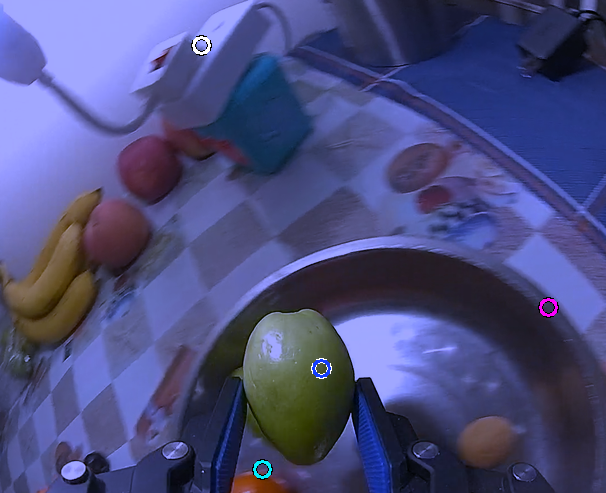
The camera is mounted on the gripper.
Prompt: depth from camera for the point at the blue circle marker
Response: Roughly 0.099 m.

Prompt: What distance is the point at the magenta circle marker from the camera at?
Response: Roughly 0.120 m.

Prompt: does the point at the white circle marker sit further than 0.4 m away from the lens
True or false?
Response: False.

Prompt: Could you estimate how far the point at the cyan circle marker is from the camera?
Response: Roughly 0.168 m.

